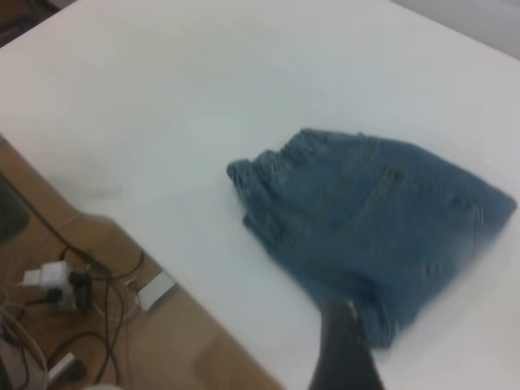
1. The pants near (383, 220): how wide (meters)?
0.252 m
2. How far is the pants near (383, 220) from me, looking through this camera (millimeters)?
It's roughly 553 mm from the lens.
